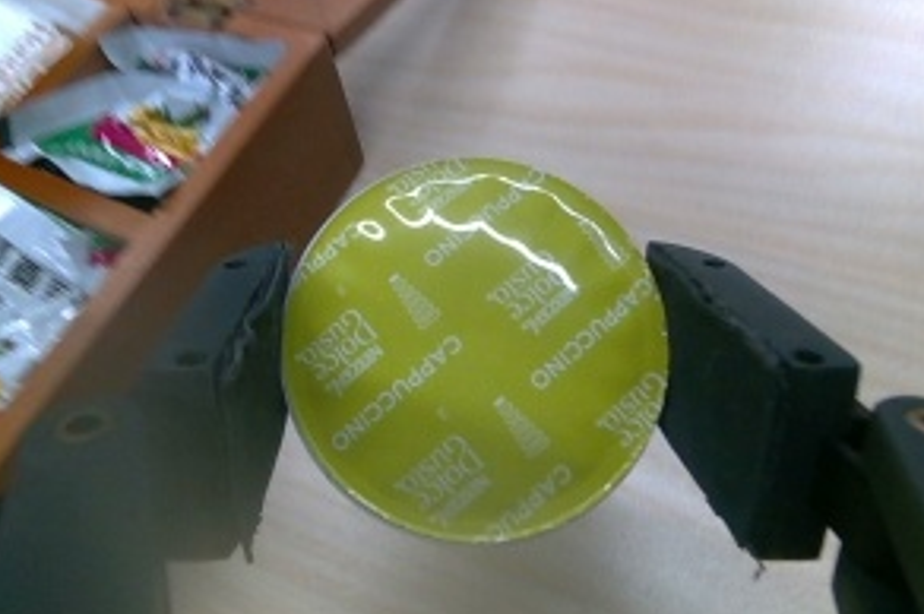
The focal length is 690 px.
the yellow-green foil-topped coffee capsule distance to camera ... 81 millimeters.
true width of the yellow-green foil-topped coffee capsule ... 46 millimeters.
